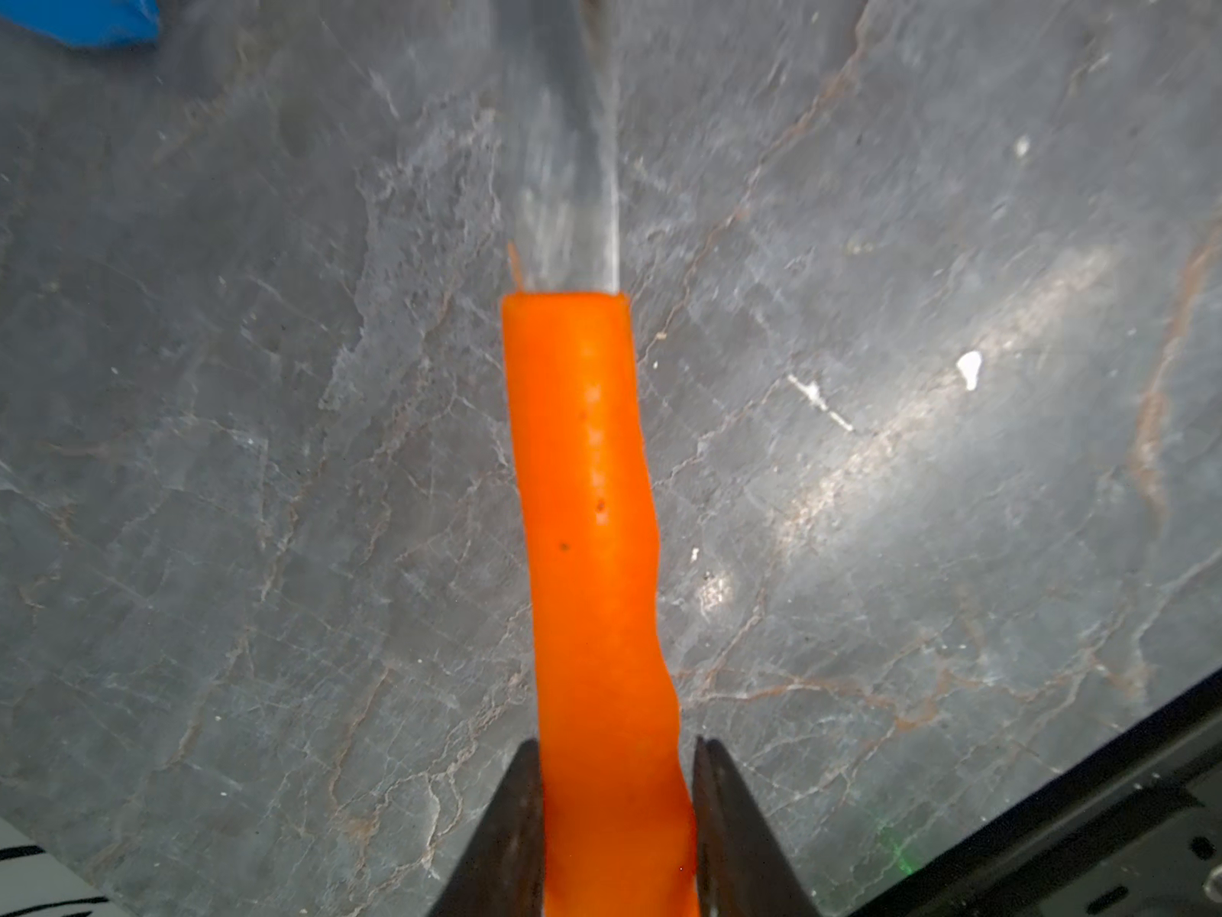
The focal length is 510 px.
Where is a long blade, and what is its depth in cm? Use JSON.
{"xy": [555, 43], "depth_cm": 13.6}
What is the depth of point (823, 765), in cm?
18.4
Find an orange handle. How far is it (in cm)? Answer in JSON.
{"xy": [616, 797], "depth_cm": 7.2}
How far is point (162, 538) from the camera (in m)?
0.170
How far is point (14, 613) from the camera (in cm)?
17.8
